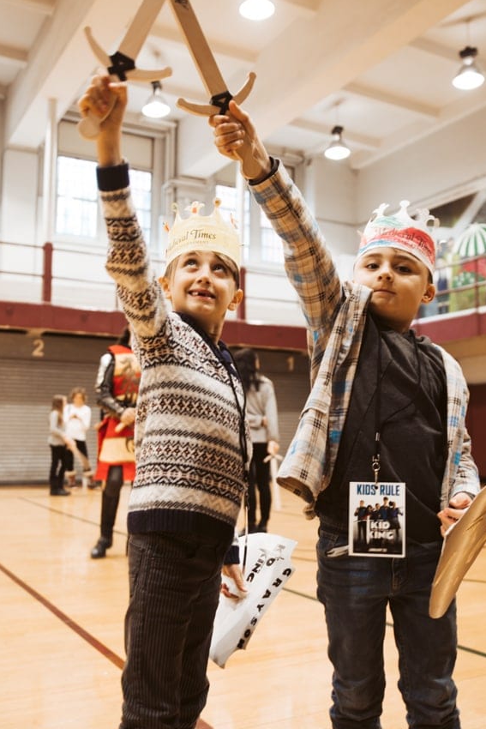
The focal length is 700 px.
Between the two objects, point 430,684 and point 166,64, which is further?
point 166,64

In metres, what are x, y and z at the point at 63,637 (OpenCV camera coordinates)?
(-0.85, 1.30, 3.31)

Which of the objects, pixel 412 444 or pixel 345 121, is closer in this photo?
pixel 412 444

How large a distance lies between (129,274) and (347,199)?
17243 millimetres

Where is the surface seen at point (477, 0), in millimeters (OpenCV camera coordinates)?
(3793, -5889, 11584)

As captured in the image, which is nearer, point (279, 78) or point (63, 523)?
point (63, 523)

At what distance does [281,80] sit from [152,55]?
264 cm

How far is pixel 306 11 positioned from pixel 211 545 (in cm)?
1174

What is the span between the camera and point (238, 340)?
45.1ft

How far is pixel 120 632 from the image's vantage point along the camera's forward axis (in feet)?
11.2

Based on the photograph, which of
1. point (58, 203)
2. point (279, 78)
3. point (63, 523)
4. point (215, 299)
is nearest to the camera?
point (215, 299)

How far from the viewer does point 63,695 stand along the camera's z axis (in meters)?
2.58

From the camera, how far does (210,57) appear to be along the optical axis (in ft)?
4.61

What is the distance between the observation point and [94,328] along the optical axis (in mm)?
12747

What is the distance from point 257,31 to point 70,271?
6.15 metres

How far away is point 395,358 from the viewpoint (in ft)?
5.57

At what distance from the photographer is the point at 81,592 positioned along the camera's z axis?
4.26m

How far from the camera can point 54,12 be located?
12034 millimetres

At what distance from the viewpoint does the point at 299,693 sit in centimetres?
264

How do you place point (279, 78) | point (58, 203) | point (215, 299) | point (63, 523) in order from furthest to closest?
point (58, 203), point (279, 78), point (63, 523), point (215, 299)

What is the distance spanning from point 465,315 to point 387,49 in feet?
16.0

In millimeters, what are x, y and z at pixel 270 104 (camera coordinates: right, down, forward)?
(489, -4624, 12672)

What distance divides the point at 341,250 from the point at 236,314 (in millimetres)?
4241
